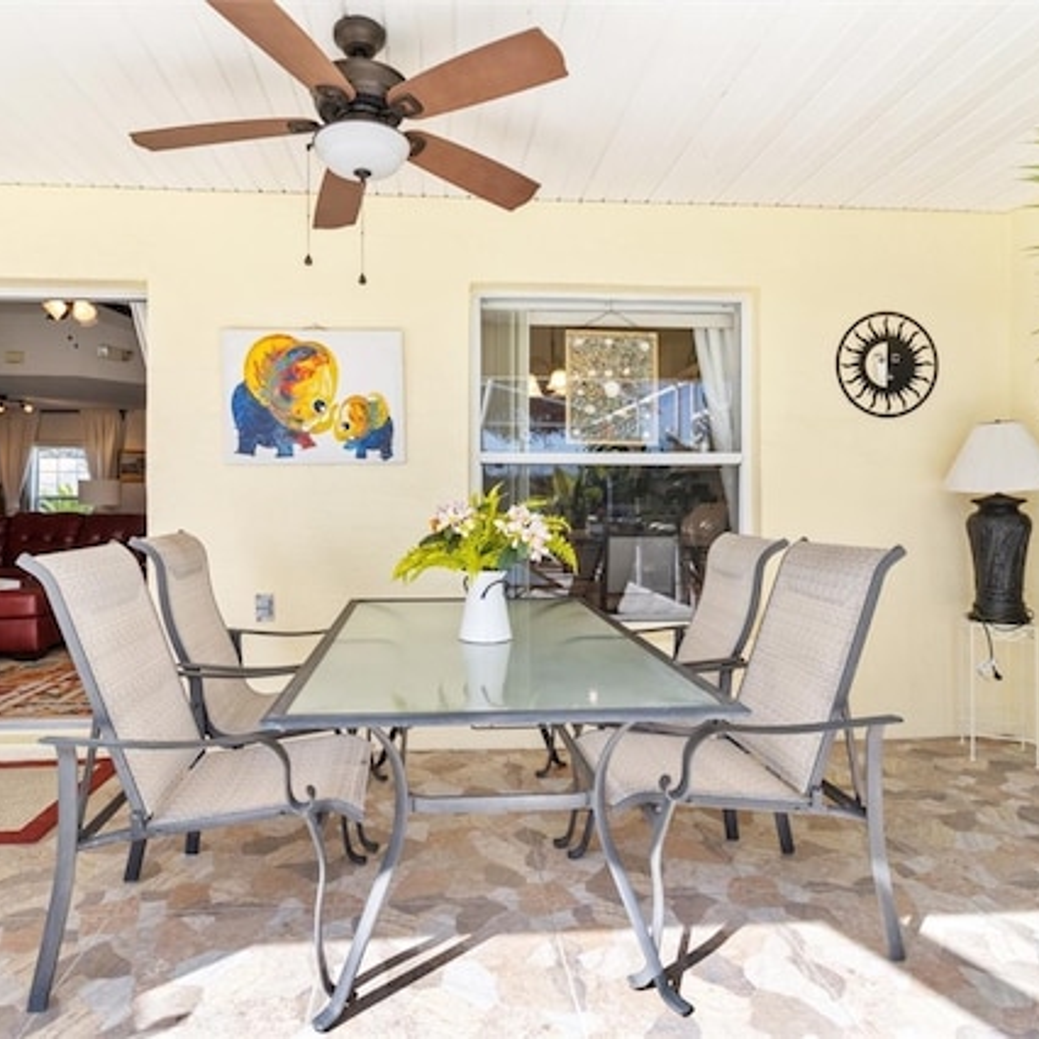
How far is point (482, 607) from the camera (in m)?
2.289
